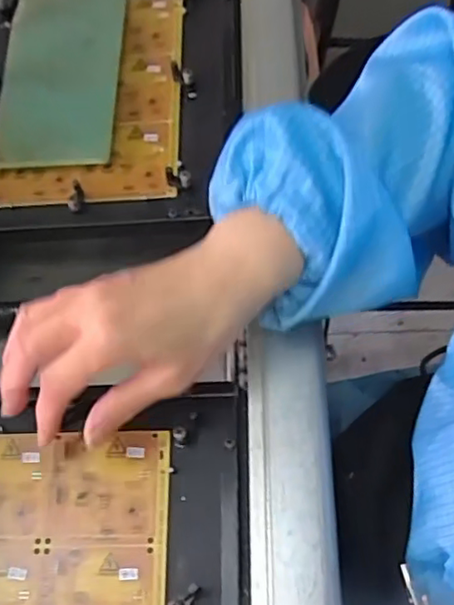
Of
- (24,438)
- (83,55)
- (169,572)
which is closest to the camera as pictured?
(169,572)

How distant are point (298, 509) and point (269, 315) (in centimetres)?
11.5

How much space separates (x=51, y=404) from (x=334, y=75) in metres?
0.767

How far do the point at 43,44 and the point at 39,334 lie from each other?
0.310 m

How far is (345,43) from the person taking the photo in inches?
58.19

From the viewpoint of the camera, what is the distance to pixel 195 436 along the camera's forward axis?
14.08 inches

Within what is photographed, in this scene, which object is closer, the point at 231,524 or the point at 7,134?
the point at 231,524

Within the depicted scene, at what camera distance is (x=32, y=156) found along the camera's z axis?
47.7 centimetres

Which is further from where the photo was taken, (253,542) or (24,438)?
(24,438)

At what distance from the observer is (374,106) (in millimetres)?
374

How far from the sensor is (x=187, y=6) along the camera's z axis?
56.8cm

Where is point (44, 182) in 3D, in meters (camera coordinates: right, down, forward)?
(-0.136, -0.082, 0.477)

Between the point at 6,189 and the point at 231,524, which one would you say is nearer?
the point at 231,524

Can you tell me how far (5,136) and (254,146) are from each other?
0.226m

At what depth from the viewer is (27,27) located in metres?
0.554

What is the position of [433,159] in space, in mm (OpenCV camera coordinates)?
(112, -72, 357)

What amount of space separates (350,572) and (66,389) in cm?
25.7

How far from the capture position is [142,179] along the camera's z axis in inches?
18.55

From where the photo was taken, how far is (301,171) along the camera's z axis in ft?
1.079

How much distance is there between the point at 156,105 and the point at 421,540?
37.5 cm

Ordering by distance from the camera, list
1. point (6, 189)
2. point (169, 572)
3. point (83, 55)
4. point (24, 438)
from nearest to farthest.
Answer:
point (169, 572) < point (24, 438) < point (6, 189) < point (83, 55)

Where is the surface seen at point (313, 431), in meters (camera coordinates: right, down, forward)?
(0.051, 0.077, 0.347)

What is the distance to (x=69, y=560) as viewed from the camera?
322 mm
